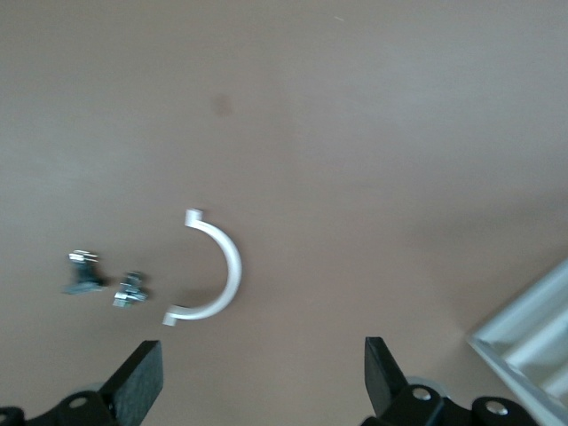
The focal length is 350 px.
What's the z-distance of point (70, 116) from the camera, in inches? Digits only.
20.6
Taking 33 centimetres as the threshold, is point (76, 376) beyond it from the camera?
yes
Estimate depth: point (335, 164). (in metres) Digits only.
0.537
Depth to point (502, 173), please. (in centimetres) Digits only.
54.0
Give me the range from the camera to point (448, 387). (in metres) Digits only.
0.599
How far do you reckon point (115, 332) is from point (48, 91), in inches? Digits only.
15.6
